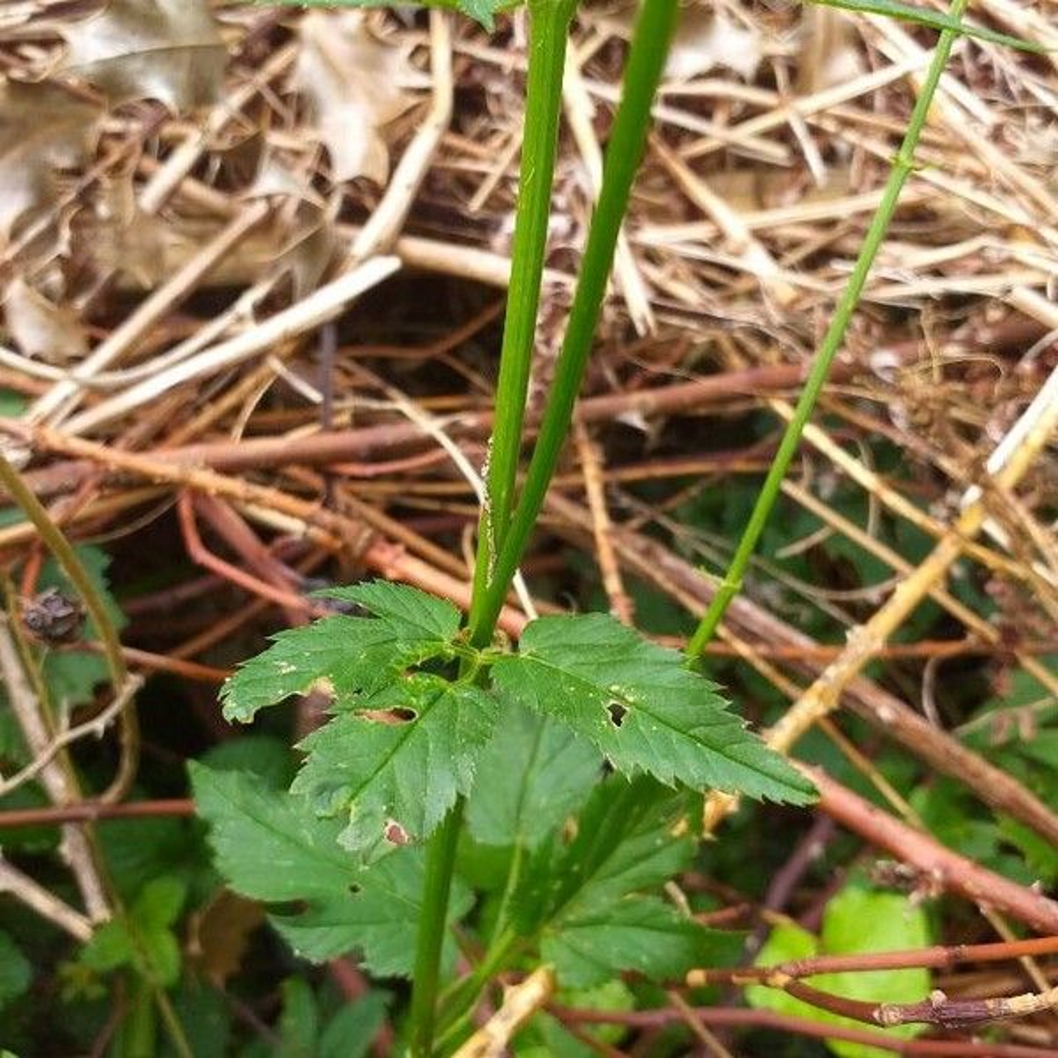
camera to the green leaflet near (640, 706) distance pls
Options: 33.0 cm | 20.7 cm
33.0 cm
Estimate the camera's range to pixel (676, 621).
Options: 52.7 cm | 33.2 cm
52.7 cm
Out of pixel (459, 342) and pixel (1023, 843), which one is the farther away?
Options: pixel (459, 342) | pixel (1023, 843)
pixel (459, 342)
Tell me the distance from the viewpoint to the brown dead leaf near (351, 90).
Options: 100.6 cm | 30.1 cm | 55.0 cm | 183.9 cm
55.0 cm
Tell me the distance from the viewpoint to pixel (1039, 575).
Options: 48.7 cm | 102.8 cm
48.7 cm
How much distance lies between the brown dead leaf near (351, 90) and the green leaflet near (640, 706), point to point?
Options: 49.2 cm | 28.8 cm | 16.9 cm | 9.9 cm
28.8 cm
